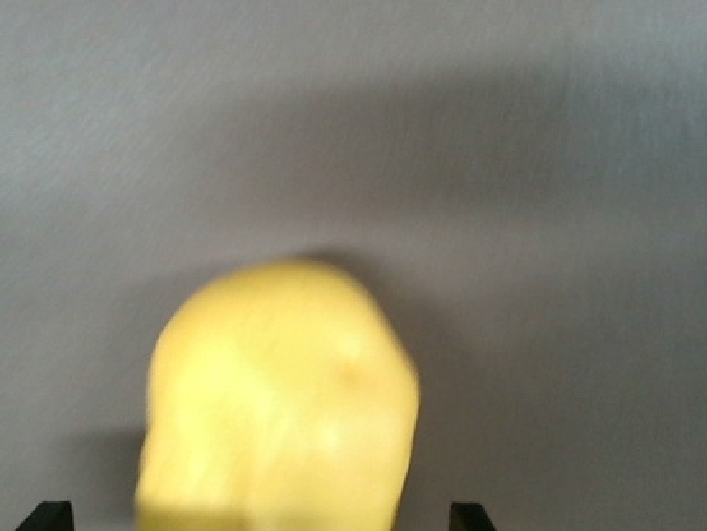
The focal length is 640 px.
**Question:** distance camera the spot at pixel 138,301
Report lengths in mm.
**Answer:** Approx. 138 millimeters.

**Question:** What's the depth to the spot at pixel 684,354 (mm)?
**Answer:** Approx. 146 millimeters.

**Question:** Where along the depth axis is the spot at pixel 600,237, counting from the camera (mm)?
**Answer:** Approx. 140 millimeters.

**Question:** How far apart, point to point, are the spot at pixel 684,354 and the spot at pixel 428,385 (mm)?
**Answer:** Approx. 57 millimeters.

**Question:** what depth is the spot at pixel 428,385 at
Report lengths in mm.
**Answer:** Approx. 146 millimeters.

**Question:** Estimate, in the real 3D scene, the distance from the spot at pixel 247,403 to the spot at pixel 441,360. Report lengths in mm.
**Answer:** Approx. 46 millimeters.

**Question:** Which one is closer to the lens, the spot at pixel 247,403 or the spot at pixel 441,360, in this image?
**Answer:** The spot at pixel 247,403.

